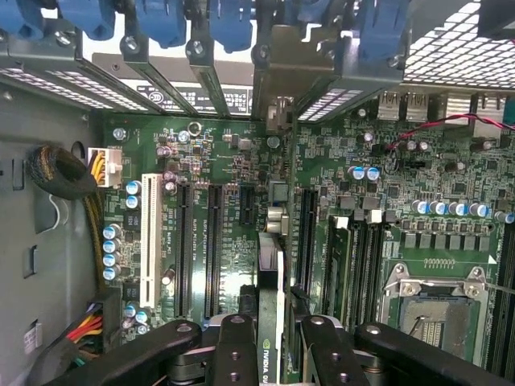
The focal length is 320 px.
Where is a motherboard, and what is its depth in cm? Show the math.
Pixel: (390, 231)
Edge pixels: (104, 222), (502, 245)
Apparent span = √((502 - 104)² + (245 - 222)²) = 399 px
True span ≈ 27.3 cm
Depth = focal length · true span / apparent span = 320 · 27.3 / 399 = 21.9 cm
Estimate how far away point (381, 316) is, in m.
0.220
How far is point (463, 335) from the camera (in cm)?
22.3
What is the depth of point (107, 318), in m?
0.195
